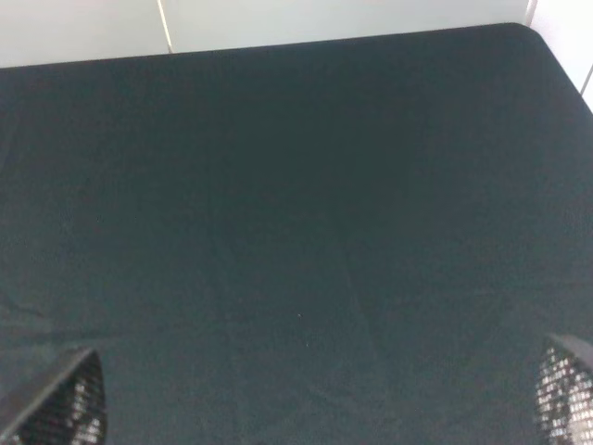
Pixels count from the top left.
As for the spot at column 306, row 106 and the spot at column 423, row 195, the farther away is the spot at column 306, row 106.
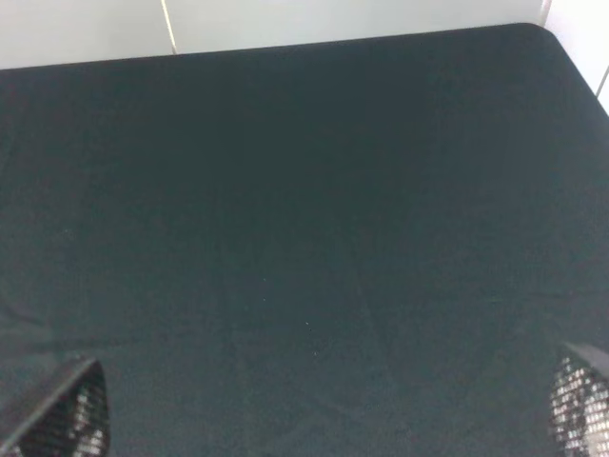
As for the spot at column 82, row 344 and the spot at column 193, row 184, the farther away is the spot at column 193, row 184.
